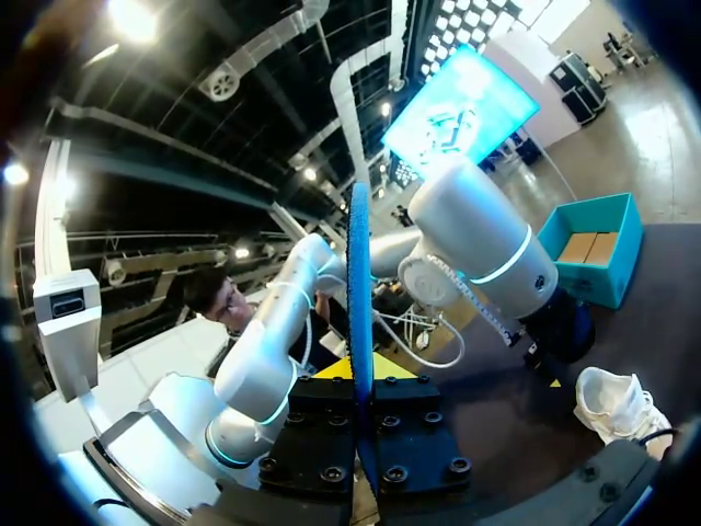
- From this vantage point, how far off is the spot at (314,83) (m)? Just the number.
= 3.59
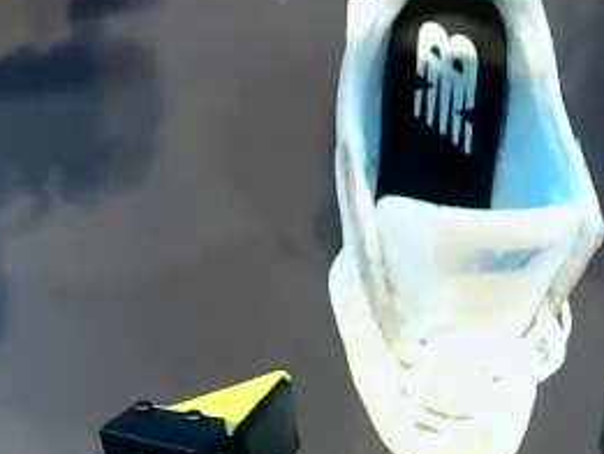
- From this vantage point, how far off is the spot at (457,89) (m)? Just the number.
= 0.21
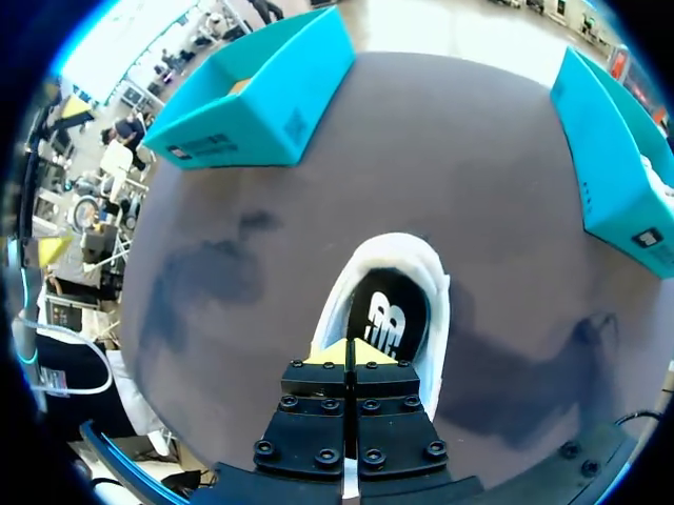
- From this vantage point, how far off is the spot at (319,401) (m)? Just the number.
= 0.07
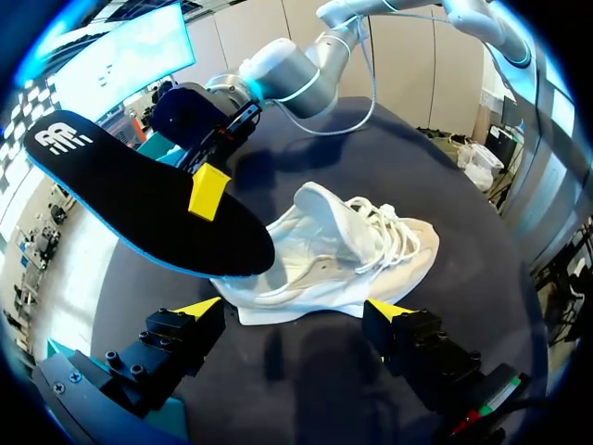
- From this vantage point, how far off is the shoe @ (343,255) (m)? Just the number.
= 0.16
